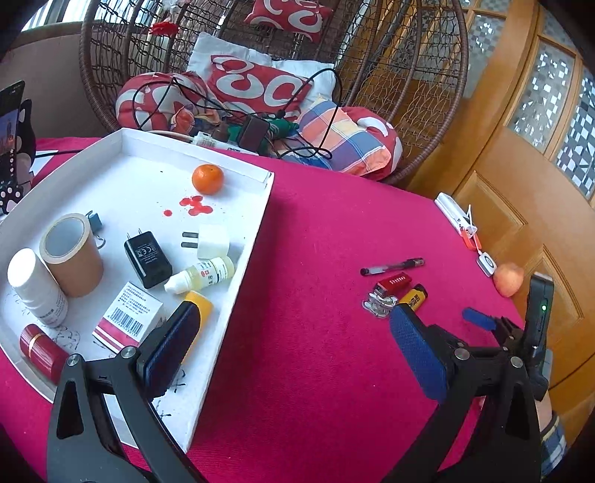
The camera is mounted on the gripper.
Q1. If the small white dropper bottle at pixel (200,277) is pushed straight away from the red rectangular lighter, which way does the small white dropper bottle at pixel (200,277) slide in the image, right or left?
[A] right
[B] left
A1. B

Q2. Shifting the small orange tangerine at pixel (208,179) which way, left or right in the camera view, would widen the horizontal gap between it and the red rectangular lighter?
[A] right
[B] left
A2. B

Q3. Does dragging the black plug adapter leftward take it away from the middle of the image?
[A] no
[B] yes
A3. B

